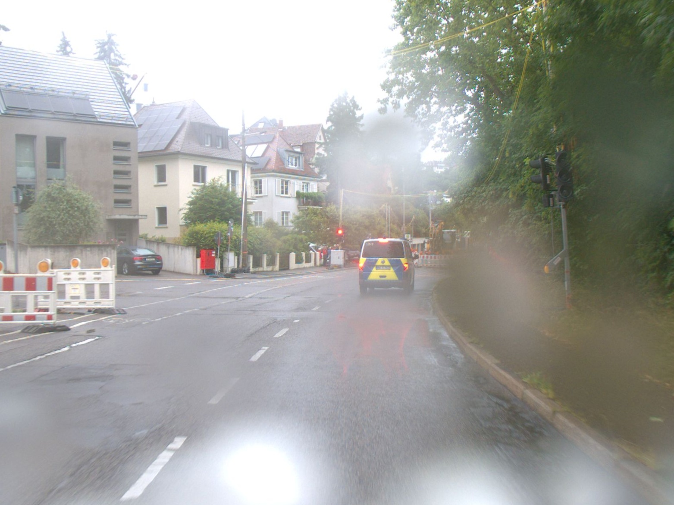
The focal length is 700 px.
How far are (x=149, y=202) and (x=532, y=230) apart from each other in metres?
39.9

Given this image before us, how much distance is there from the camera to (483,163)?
23.5m

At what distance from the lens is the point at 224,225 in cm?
3923

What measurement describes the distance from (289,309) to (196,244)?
19953mm

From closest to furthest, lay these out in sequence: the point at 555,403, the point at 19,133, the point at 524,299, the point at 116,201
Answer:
the point at 555,403 → the point at 524,299 → the point at 19,133 → the point at 116,201

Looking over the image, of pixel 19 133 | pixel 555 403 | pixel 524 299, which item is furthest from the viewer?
pixel 19 133

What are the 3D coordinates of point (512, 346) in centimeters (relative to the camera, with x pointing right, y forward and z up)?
(255, 1020, -131)

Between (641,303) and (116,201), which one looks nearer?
(641,303)

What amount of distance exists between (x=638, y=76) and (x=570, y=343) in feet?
12.7

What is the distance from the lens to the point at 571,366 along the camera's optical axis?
8.52 metres

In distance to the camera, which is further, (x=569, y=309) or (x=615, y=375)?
(x=569, y=309)

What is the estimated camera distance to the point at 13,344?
11.3 m

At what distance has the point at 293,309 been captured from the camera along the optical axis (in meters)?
18.3

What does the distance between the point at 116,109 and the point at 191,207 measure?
8983 millimetres

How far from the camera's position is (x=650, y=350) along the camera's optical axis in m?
8.31

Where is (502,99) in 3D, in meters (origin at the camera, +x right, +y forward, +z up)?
(6.43, 27.24, 5.70)

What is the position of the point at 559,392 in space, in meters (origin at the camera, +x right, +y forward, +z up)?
(2.16, 6.81, -1.30)

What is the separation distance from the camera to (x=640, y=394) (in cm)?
691

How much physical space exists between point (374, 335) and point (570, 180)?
6.12 metres

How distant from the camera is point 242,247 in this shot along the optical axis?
3961 cm

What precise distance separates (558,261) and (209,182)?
40.8 m

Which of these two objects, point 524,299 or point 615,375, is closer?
point 615,375

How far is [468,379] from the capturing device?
334 inches
